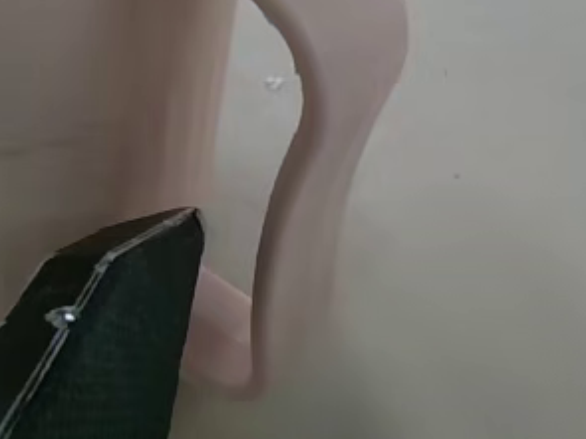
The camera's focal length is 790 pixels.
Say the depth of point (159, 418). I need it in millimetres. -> 87 mm.
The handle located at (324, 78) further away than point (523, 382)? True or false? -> False.
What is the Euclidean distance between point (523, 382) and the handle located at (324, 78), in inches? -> 3.4 in.
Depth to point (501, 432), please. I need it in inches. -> 5.4 in.
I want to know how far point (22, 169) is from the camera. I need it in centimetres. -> 9.8 cm.
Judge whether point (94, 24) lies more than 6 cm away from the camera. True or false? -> True.
